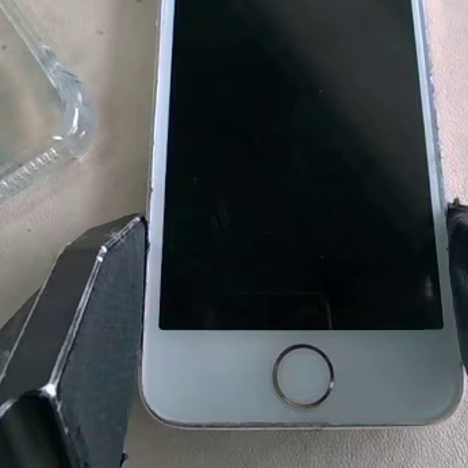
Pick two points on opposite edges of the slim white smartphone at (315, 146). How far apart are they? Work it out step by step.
Real size ≈ 5.6 cm
Edge pixels: (153, 146), (437, 146)
Apparent size = 437 − 153 = 284 px
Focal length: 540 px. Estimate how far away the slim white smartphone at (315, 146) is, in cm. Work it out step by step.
Depth = focal length × real size / apparent size = 540 × 5.6 / 284 = 10.6 cm
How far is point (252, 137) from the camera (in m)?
0.106
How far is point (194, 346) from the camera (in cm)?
9.3
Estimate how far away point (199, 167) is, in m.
0.104
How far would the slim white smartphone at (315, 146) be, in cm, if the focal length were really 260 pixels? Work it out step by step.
Depth = focal length × real size / apparent size = 260 × 5.6 / 284 = 5.1 cm
